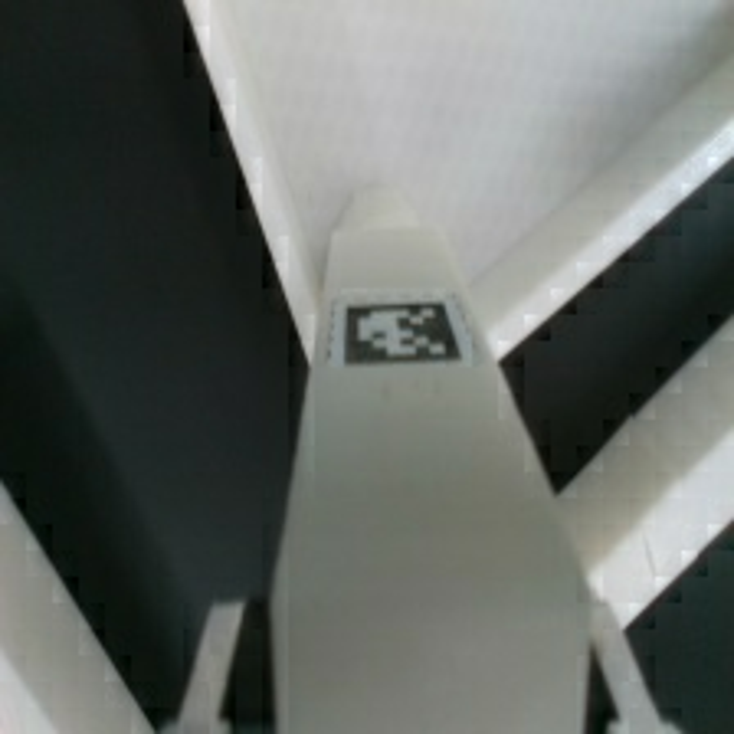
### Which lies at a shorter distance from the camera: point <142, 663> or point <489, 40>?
point <489, 40>

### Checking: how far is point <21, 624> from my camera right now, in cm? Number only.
17.3

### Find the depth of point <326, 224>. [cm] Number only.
17.8

